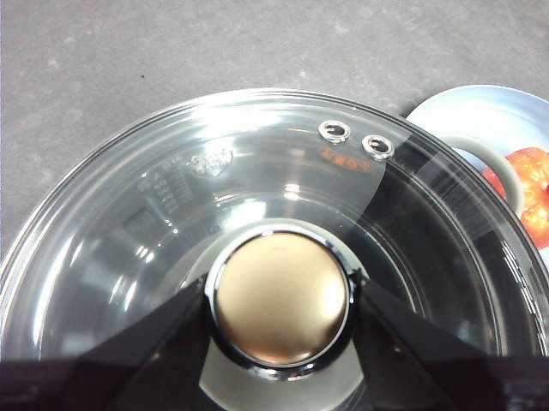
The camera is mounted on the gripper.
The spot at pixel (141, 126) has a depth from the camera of 192 millimeters.
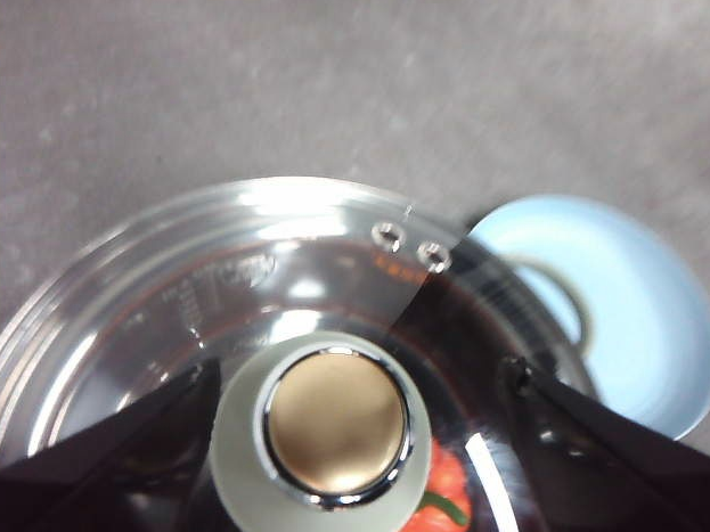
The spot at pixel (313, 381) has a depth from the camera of 152 millimeters.
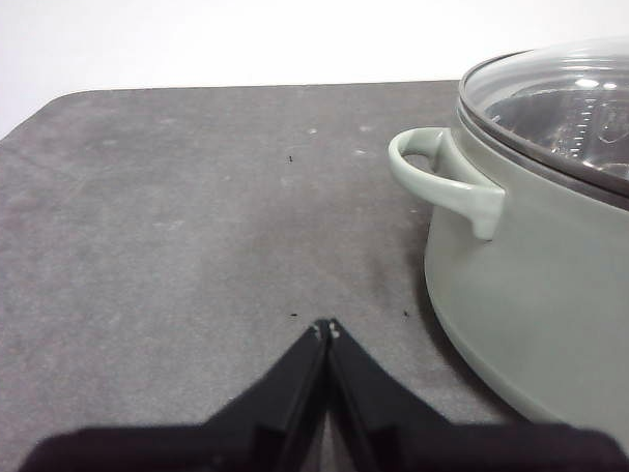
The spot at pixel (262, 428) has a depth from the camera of 62 millimeters.
